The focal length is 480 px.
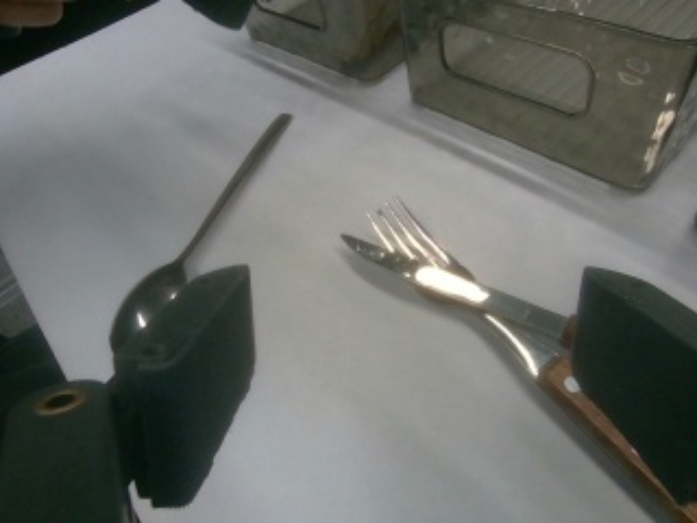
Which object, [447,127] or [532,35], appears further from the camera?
[447,127]

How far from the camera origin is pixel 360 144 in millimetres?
283

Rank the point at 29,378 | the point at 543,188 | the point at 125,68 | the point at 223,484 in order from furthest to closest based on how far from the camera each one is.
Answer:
the point at 125,68 > the point at 29,378 > the point at 543,188 > the point at 223,484

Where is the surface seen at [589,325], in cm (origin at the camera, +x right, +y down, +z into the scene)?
(4.8, 1.3, 9.2)

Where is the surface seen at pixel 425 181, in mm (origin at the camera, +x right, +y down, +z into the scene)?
(42, -43, 253)

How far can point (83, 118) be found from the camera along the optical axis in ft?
1.20

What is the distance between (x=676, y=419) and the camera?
70 millimetres

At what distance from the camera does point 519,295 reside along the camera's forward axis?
0.20m

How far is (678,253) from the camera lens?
0.641ft

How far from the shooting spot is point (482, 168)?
25.0cm

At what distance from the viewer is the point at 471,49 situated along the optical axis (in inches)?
9.15

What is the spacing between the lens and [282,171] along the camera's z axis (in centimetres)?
28.2

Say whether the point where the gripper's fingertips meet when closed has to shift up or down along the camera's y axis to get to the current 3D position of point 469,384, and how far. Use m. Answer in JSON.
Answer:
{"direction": "down", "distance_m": 0.041}

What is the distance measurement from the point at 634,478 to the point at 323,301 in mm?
135

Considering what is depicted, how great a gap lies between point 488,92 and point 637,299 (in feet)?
0.62

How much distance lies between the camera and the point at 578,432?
16.2 cm

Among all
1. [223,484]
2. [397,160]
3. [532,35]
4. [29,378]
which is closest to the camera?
[223,484]

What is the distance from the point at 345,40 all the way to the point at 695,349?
289 mm

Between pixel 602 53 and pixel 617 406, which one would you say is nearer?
pixel 617 406

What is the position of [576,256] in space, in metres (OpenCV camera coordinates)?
(0.101, -0.002, 0.206)

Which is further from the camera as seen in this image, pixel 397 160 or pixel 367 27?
pixel 367 27

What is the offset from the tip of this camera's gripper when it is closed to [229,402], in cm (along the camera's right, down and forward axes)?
(-3.5, 1.8, -2.7)

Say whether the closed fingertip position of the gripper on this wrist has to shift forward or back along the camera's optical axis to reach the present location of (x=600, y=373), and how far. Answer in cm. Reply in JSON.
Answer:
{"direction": "back", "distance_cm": 2.3}

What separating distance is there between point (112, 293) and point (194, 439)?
204 millimetres

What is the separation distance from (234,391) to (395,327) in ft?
0.40

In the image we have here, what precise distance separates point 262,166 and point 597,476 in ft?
0.76

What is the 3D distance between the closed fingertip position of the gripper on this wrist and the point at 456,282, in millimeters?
96
